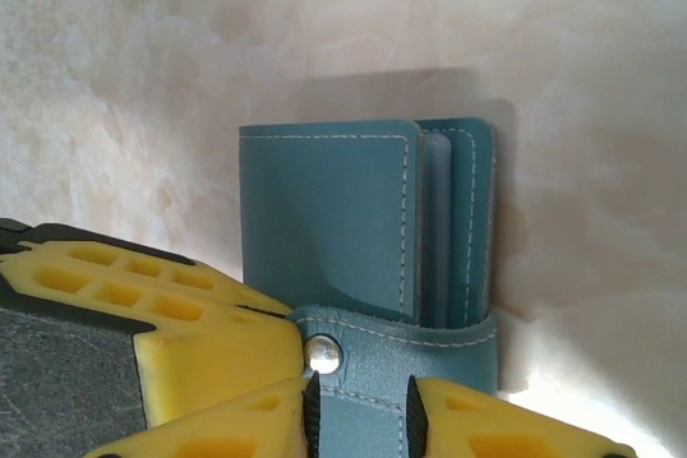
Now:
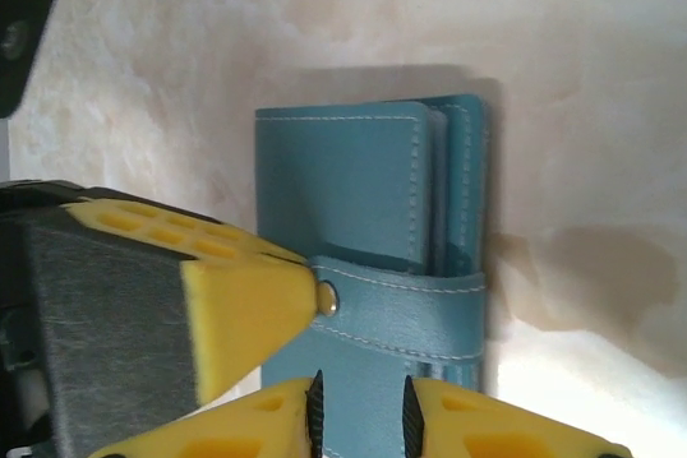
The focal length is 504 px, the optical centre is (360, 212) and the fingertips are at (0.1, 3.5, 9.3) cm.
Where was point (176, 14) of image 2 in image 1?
[125, 35]
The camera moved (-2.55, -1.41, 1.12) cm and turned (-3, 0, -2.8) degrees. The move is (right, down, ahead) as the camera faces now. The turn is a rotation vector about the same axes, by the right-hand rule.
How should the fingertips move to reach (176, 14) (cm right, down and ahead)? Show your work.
Match in image 1: (125, 35)
Lens distortion: small
With the camera's turn undone = (125, 35) rotated by (3, 0, 2.8) degrees = (130, -7)
Parallax in x = 130 - 176 = -46 px
Pixels from centre = 130 - 360 = -230 px
Depth = (focal length * move right - pixels from centre * move ahead) / parallax = (504 * (-2.55) - (-230) * 1.12) / (-46) = (-1285.2 - (-257.6)) / (-46) = -1027.6 / (-46) = 22.3 cm
Right of the camera = (x - centre x) * depth / focal length = (176 - 360) * 22.3 / 504 = -8.1 cm
Down from the camera = (y - centre y) * depth / focal length = (14 - 212) * 22.3 / 504 = -8.8 cm
From the fingertips = (right, down, depth) - fingertips = (-8.1, -8.8, 22.3) - (0.1, 3.5, 9.3) = (-8.2, -12.3, 13.0) cm
Between the fingers? no
